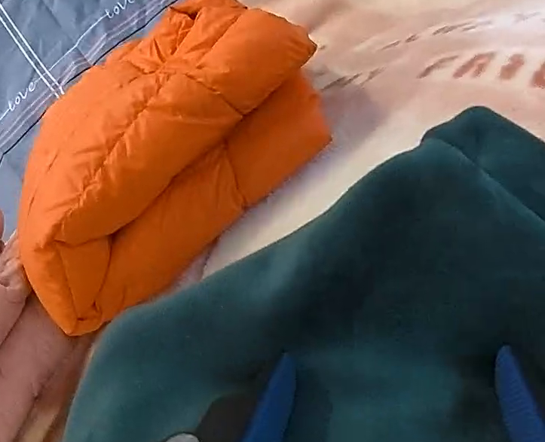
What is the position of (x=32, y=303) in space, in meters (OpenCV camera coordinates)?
(-0.165, 0.051, 0.279)

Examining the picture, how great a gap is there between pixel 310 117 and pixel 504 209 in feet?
0.572

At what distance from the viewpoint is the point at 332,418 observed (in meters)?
0.110

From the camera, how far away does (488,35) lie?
29.3cm

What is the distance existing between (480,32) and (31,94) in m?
0.786

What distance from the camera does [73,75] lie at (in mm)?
786

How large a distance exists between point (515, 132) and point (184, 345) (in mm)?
126

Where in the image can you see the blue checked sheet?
[12,11]

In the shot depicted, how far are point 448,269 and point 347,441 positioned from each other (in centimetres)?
5.3

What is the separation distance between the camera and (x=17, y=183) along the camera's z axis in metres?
0.721

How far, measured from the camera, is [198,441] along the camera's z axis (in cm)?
8.0

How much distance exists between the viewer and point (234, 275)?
0.143 metres

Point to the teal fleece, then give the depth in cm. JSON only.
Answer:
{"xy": [435, 306], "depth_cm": 11.5}

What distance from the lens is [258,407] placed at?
0.309ft

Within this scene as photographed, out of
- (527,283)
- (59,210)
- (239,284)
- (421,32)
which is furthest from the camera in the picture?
(421,32)

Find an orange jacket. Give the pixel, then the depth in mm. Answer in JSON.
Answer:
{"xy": [164, 156], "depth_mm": 242}

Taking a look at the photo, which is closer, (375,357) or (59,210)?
(375,357)

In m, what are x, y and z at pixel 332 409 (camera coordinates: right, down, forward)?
(0.014, 0.048, 0.111)

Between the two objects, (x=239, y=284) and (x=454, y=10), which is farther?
(x=454, y=10)

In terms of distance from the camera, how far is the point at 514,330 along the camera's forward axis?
0.339 ft
